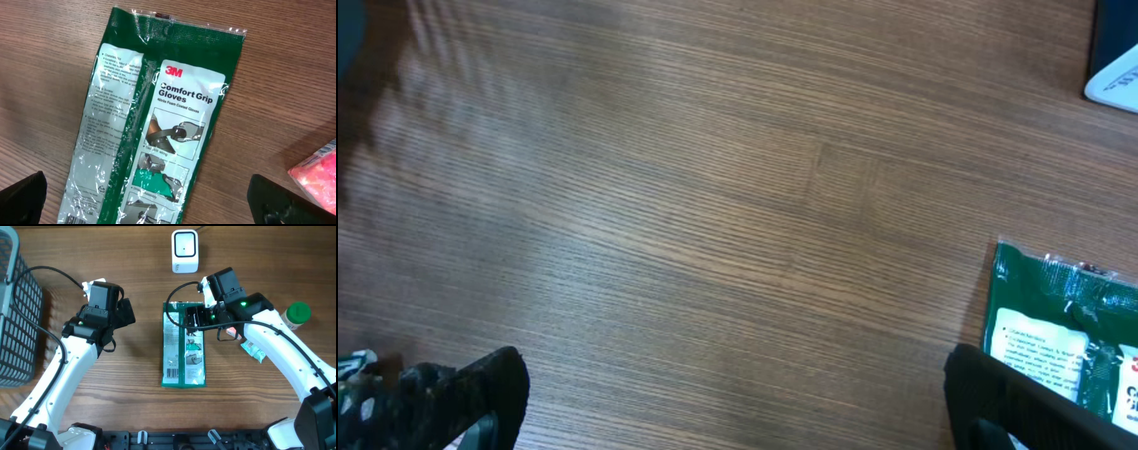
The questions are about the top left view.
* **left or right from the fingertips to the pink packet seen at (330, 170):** Right
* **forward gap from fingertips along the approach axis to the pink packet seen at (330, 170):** 5.5 cm
